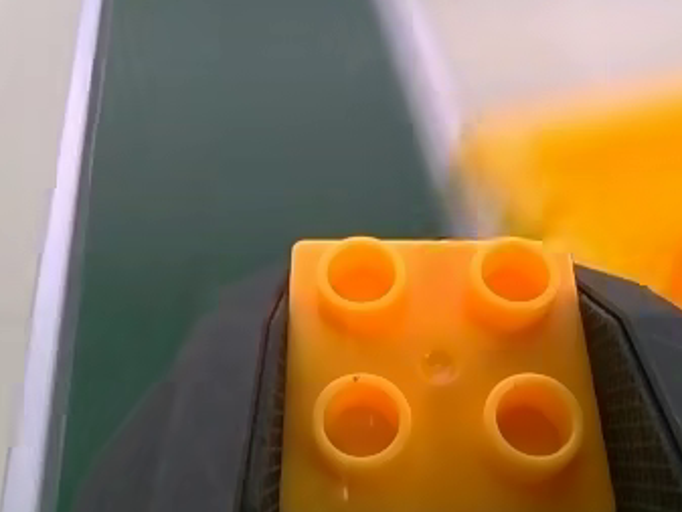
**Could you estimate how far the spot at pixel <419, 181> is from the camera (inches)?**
7.1

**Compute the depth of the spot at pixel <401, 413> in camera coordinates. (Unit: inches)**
2.9

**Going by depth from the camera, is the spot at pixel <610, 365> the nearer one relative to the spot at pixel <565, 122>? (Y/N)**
Y

